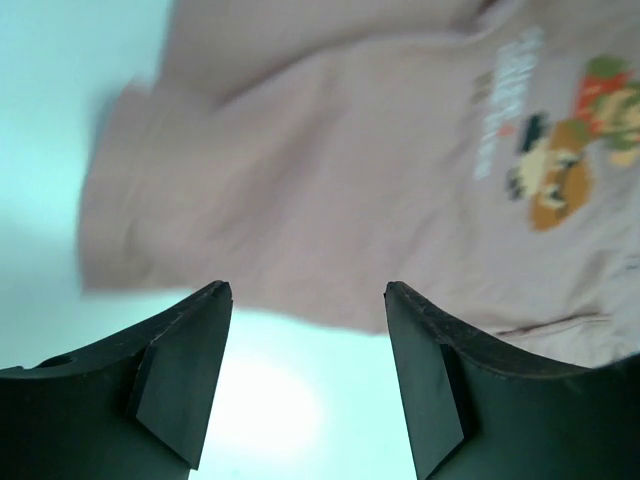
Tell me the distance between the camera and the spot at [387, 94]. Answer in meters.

0.292 m

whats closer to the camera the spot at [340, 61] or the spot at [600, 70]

the spot at [340, 61]

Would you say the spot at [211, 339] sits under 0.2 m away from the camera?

yes

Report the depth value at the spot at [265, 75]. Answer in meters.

0.256 m

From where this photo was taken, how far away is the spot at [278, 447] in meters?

0.303 m

